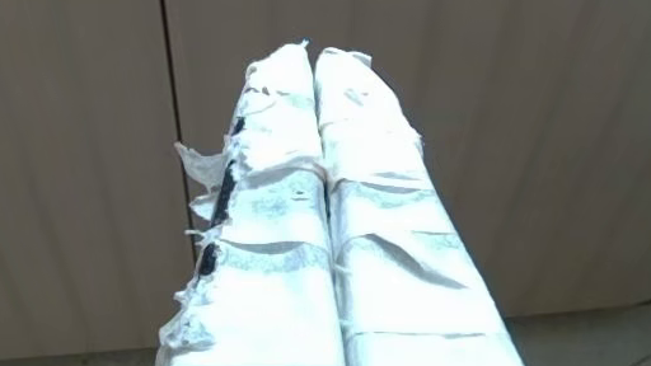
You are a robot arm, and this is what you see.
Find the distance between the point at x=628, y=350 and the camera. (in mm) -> Approx. 833 mm
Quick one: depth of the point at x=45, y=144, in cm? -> Approx. 49.5 cm
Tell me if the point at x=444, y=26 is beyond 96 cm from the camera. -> No
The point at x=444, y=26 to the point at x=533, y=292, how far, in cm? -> Approx. 35.8 cm
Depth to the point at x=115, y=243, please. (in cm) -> Approx. 59.6 cm
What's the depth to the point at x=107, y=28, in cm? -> Approx. 42.9 cm
